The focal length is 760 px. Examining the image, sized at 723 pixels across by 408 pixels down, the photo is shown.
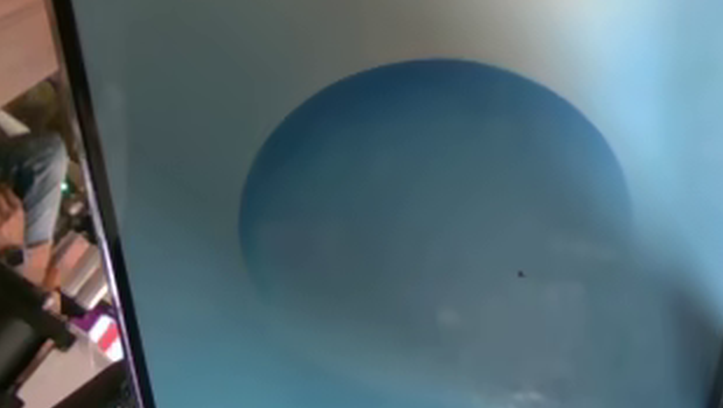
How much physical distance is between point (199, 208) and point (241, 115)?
11 mm

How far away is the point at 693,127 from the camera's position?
6.9 cm

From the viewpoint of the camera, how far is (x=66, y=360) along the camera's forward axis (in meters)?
0.513

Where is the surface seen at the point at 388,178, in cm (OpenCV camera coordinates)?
(0.3, -0.3, 7.5)

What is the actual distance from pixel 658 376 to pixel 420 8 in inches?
1.97

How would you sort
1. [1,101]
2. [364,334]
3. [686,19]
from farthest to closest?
[1,101]
[364,334]
[686,19]

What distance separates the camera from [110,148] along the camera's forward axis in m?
0.075

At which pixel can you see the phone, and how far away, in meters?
(434,129), 0.072 meters

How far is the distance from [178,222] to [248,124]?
0.044 feet

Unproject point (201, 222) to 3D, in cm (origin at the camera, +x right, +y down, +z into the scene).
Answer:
(-1.6, 0.2, 7.8)

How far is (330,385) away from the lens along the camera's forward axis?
0.291ft

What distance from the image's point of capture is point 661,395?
85mm

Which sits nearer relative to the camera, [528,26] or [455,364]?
[528,26]

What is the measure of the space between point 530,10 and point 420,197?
0.071ft

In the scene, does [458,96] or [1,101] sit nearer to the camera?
[458,96]

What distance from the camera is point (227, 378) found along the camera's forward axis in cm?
8.8

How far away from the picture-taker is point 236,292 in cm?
8.2

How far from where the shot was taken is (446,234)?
0.255 feet
